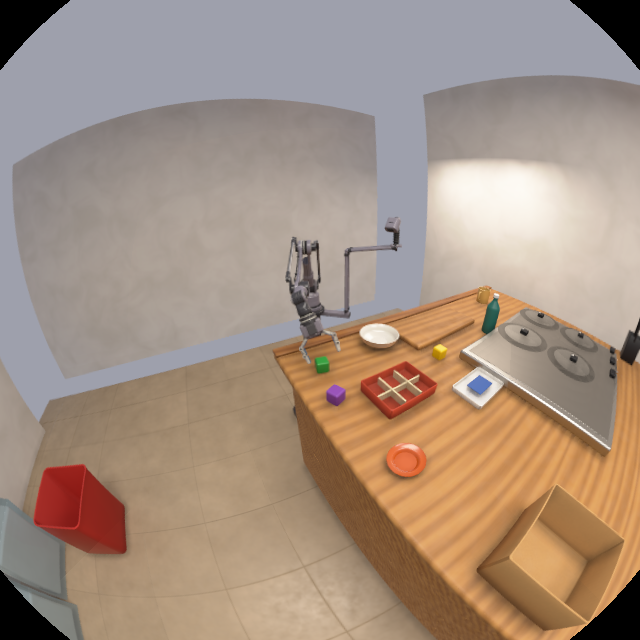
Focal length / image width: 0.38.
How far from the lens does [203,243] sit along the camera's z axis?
243.7cm

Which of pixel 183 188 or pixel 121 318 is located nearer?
pixel 183 188

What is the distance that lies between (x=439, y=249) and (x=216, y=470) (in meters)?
2.92

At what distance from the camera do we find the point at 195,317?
2712mm

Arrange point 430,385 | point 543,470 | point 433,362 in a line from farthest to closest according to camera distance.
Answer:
point 433,362 → point 430,385 → point 543,470

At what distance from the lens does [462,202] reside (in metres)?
1.96

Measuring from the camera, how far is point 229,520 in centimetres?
102.6

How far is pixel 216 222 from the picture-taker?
2414 millimetres

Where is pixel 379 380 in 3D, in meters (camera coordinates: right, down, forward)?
(0.209, 0.212, 0.823)

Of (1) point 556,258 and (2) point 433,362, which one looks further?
(1) point 556,258

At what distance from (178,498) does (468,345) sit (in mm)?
1936

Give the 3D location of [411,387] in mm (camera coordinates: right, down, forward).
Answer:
(316, 233, 782)

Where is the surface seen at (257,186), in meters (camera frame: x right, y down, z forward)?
(-0.716, -1.529, 2.453)

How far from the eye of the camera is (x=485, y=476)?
45.4 centimetres

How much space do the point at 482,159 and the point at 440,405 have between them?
2.26 m

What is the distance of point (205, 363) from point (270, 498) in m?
1.72

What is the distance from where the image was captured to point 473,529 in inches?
13.13

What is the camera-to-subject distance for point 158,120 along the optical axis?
158.3 centimetres

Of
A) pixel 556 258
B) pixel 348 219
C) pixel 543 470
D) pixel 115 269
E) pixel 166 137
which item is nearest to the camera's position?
pixel 543 470

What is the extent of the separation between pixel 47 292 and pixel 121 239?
1.27m

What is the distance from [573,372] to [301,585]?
164.0 cm

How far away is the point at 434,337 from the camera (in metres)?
1.06

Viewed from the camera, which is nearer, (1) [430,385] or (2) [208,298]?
(1) [430,385]
